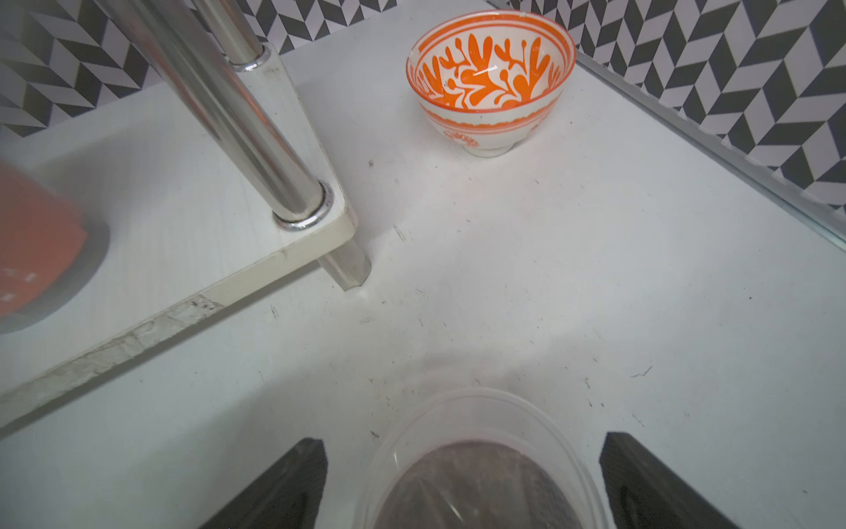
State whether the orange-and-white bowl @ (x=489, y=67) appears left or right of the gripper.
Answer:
Right.
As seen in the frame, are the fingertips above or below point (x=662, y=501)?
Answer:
Above.
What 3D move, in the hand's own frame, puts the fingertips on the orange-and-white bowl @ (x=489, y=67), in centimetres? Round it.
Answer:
3 cm to the right / 12 cm up / 24 cm forward.
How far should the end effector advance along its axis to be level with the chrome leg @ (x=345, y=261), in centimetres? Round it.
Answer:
Roughly 10 cm.
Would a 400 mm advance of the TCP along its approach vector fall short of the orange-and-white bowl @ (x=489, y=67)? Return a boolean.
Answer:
False
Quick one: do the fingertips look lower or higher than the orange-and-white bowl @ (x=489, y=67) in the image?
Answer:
Lower.
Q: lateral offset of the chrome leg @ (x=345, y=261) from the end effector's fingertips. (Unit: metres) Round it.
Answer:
0.07 m to the left.
